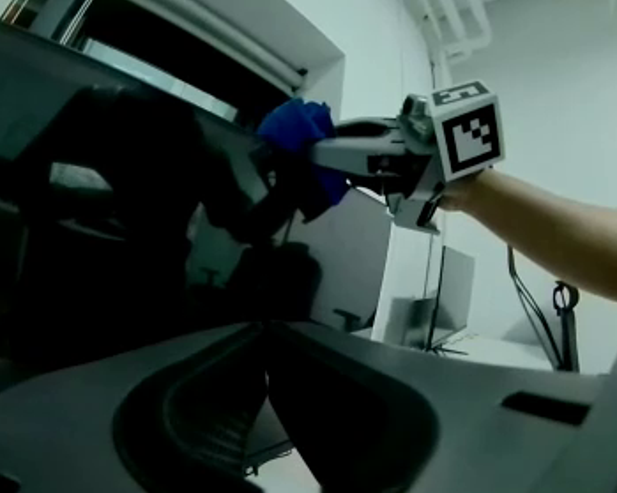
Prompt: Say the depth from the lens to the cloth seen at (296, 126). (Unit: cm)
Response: It's 24.3 cm away.

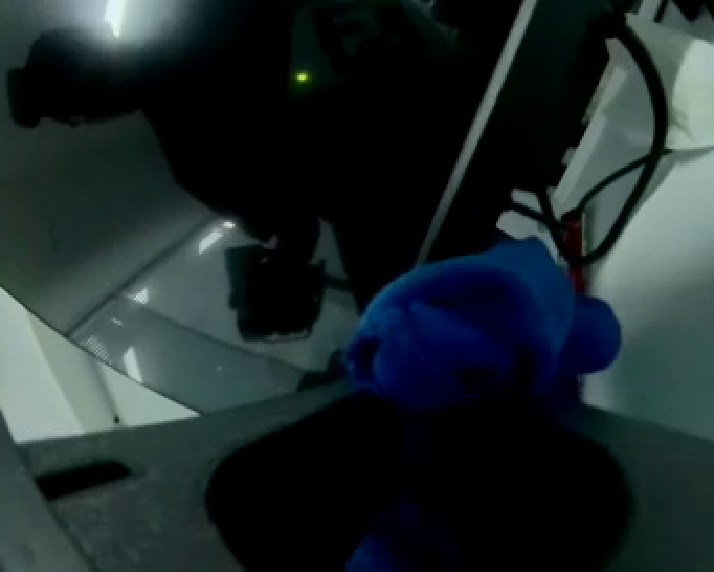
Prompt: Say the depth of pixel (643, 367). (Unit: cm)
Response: It's 11.4 cm away.

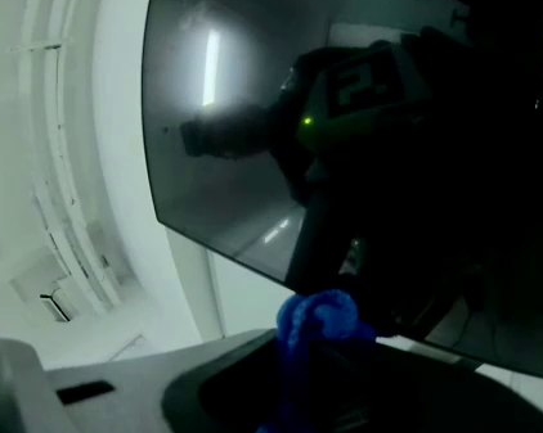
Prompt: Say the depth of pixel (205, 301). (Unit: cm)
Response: It's 104.2 cm away.

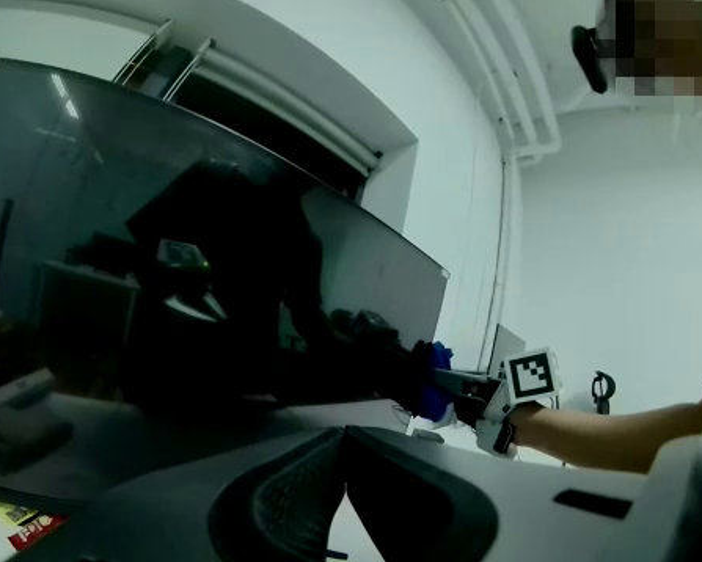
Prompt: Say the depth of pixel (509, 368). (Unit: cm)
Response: It's 26.6 cm away.

